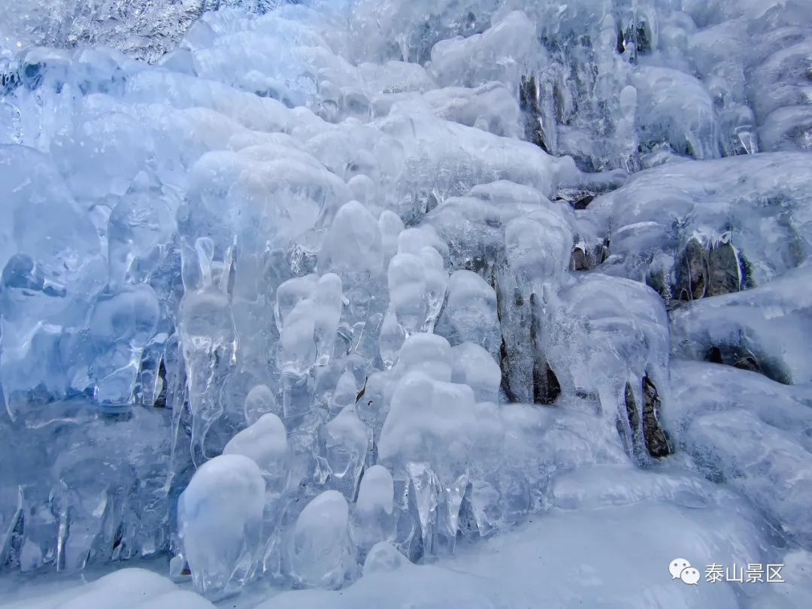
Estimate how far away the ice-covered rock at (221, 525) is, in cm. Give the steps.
Endpoints: (232, 453), (210, 598)
Real size ≈ 38.8 cm
Apparent size = √((232 - 210)² + (598 - 453)²) = 147 px
Focal length ≈ 600 px
Depth = focal length · real size / apparent size = 600 · 38.8 / 147 = 158.4 cm
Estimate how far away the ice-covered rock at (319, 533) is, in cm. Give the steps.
Endpoints: (325, 491), (324, 588)
Real size ≈ 27.8 cm
Apparent size = √((325 - 324)² + (588 - 491)²) = 97 px
Depth = focal length · real size / apparent size = 600 · 27.8 / 97 = 172.0 cm
